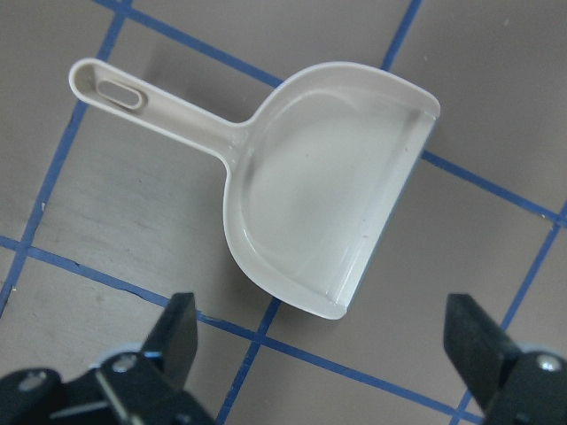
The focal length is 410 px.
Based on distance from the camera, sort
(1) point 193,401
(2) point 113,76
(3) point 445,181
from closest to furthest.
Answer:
(1) point 193,401
(2) point 113,76
(3) point 445,181

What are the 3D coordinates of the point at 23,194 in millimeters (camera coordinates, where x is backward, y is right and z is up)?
(-372, -241, 15)

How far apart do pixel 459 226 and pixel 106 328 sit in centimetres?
34.5

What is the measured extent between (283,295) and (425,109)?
0.717 ft

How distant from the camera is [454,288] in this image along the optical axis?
0.400 m

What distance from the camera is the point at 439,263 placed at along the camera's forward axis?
39.8 cm

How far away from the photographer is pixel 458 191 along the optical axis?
0.395 m

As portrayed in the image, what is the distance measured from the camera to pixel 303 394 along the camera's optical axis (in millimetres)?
399

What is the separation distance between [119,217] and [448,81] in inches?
12.97

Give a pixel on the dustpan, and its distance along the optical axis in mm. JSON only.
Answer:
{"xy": [328, 213], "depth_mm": 387}

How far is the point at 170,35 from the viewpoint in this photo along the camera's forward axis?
0.369 meters

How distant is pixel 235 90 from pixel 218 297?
191mm

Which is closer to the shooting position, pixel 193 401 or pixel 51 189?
pixel 193 401

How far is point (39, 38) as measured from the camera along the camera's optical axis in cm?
36.4

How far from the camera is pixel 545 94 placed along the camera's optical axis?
395 mm

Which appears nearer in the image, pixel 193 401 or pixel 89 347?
pixel 193 401

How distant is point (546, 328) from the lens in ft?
1.348

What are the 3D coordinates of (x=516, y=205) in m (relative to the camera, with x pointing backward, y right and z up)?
(-0.401, 0.218, 0.005)
